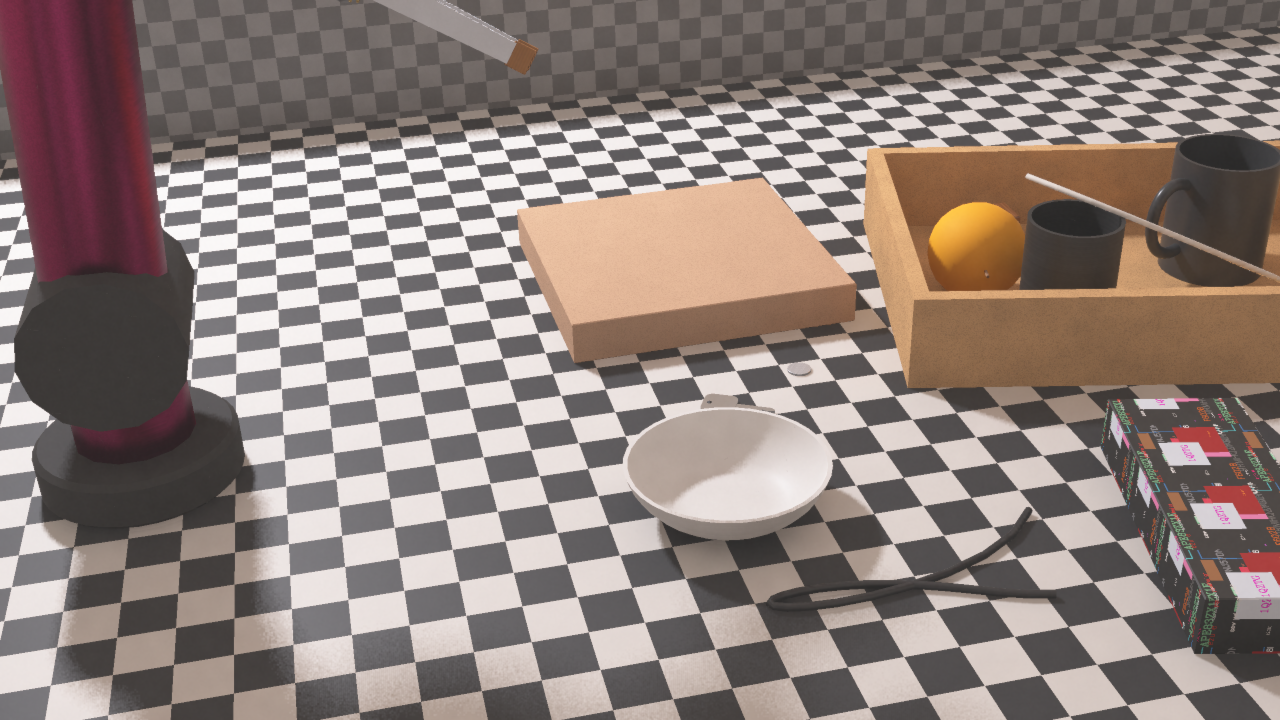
> What's the depth of the bowl near [727, 471] in this frame, in inches? A rough figure will do. Number only.
40
> Depth estimate for the coin near [799, 369], please. In inches, please. A rough figure will do. Number only.
45
> Estimate the real-world distance between point [655, 481] and the coin near [799, 369]. In inches, please. A rough figure will do. Number only.
8
> Is the box near [1204, 514] further away from the camera than the mug near [1216, 208]? (yes/no)
No
> Which of point [45, 86] or point [742, 237] is the shorter distance from the camera?
point [45, 86]
> I want to know how far the mug near [1216, 208] is from the bowl near [727, 471]. In inches, please. A rough figure will do. Number only.
19
> Of the two, point [706, 234] and point [1265, 576], which one is farther back?
point [706, 234]
> Is point [583, 104] further away from the camera than point [655, 481]? (yes/no)
Yes
